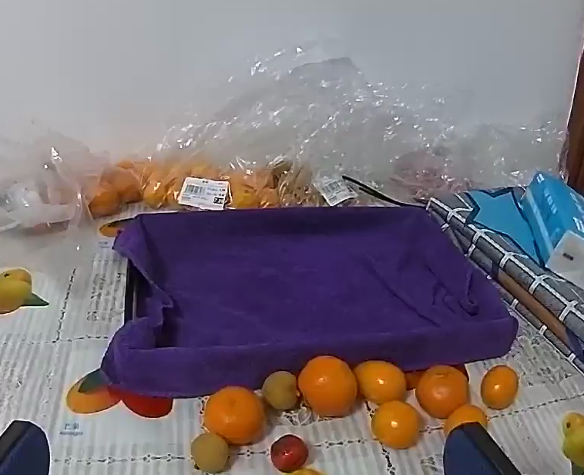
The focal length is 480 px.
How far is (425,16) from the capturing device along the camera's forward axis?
0.617 meters

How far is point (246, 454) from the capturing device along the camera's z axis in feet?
0.967

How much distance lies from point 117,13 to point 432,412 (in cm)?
57.1

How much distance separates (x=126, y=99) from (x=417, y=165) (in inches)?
16.04

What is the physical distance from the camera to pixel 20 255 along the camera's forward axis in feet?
1.494

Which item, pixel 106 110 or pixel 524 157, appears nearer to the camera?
pixel 106 110

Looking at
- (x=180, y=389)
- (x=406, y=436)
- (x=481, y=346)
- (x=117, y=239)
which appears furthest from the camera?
(x=117, y=239)

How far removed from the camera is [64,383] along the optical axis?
1.069ft

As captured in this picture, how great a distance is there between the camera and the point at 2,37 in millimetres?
506

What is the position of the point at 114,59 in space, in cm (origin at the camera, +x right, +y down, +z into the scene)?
(-22.6, -23.9, 56.2)

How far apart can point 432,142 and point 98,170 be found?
0.454 m

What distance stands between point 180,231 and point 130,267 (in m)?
0.087

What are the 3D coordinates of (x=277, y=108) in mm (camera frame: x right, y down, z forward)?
(-17, -173, 618)

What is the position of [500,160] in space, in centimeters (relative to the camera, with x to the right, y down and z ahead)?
(33.0, -12.8, 69.5)

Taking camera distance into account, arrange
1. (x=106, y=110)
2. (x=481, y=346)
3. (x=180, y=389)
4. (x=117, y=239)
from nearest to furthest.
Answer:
(x=180, y=389) < (x=481, y=346) < (x=117, y=239) < (x=106, y=110)

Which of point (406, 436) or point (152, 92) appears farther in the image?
point (152, 92)

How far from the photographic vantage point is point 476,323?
0.379 metres

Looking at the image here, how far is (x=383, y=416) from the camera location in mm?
307

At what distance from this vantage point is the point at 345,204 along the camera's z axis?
0.574 metres

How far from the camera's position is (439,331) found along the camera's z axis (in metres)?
0.369

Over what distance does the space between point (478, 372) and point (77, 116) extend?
0.572 m

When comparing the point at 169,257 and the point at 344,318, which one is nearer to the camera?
the point at 344,318

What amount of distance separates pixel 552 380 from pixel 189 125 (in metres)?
0.520
